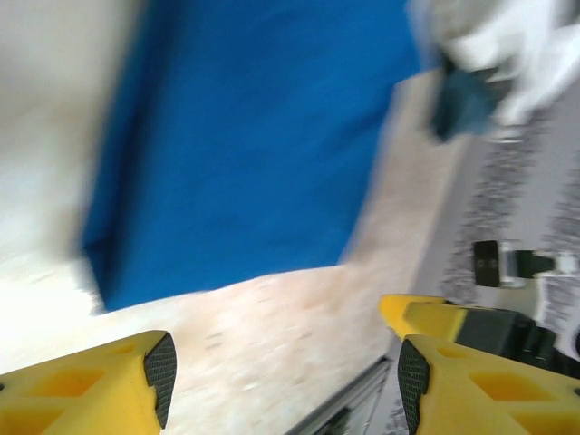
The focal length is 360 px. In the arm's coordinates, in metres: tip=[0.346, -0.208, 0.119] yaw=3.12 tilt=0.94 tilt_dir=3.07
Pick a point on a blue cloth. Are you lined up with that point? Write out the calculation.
Blue cloth: at (248, 111)
Spot straight below the gripper: (113, 249)
Error right in the image ≈ 0.073 m
Error up in the image ≈ 0.041 m
Image right, in the arm's axes = (cos(yaw), sin(yaw)) = (cos(3.12), sin(3.12)) = (-1.000, 0.022)
Image up, in the arm's axes = (-sin(yaw), cos(yaw)) = (-0.022, -1.000)
Move = error right * image right + error up * image up = 0.073 * (-1.000, 0.022) + 0.041 * (-0.022, -1.000) = (-0.074, -0.039) m
Goal = tip + move = (0.346, -0.208) + (-0.074, -0.039) = (0.272, -0.247) m
Length of the move = sqrt((-0.074)^2 + (-0.039)^2) = 0.084 m
Lined up (within 0.02 m)? 0.084 >= 0.02, so no
